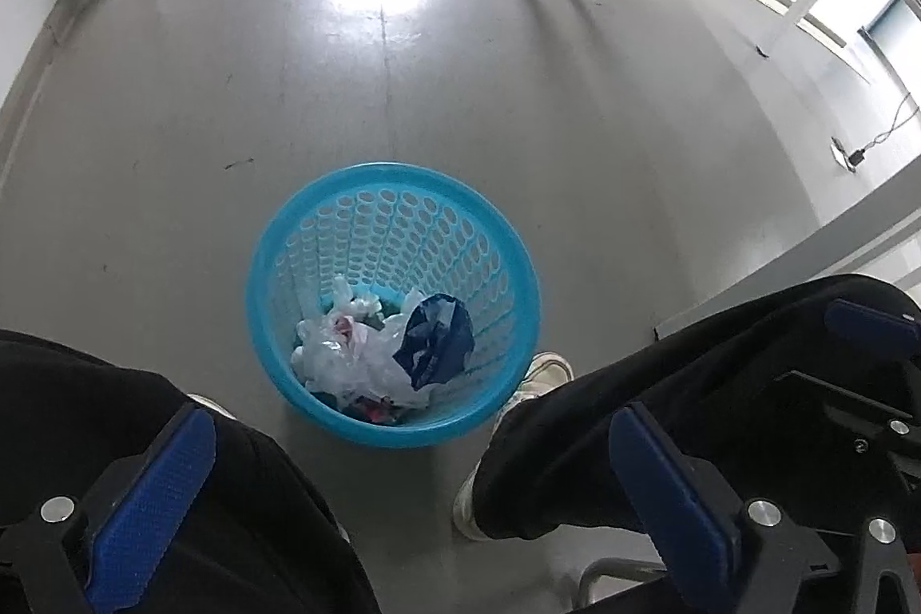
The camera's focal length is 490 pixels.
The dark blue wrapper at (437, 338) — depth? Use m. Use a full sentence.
In this image, the depth of the dark blue wrapper at (437, 338) is roughly 0.534 m.
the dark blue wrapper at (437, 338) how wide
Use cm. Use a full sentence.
The dark blue wrapper at (437, 338) has a width of 7.3 cm.
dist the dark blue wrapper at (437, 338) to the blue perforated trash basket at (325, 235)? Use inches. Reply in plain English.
Straight-line distance, the dark blue wrapper at (437, 338) to the blue perforated trash basket at (325, 235): 6.6 in.
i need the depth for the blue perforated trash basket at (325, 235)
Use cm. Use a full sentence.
Relative to the camera, the blue perforated trash basket at (325, 235) sits at a depth of 53.1 cm.
